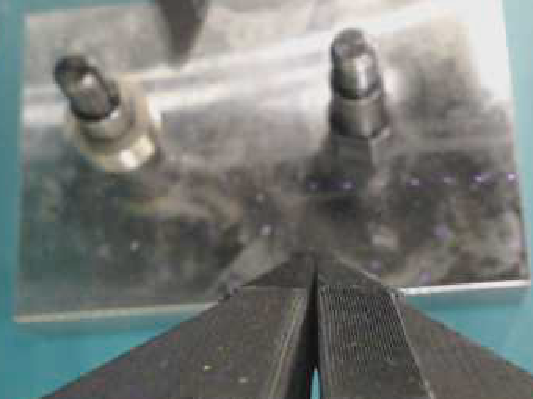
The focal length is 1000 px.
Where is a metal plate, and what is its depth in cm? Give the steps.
Position in the image: (250, 188)
Endpoints: (24, 174), (513, 131)
Apparent size = sqrt((513 - 24)^2 + (174 - 131)^2) = 491 px
True size: about 14.7 cm
Depth = focal length * true size / apparent size = 1000 * 14.7 / 491 = 29.9 cm
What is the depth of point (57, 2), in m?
0.340
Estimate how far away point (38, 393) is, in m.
0.305
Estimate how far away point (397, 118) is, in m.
0.296
